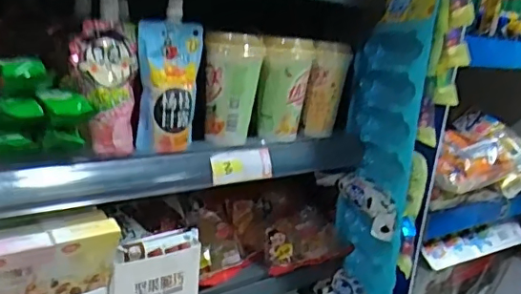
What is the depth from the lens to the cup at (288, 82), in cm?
74.5
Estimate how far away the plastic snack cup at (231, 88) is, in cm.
70.4
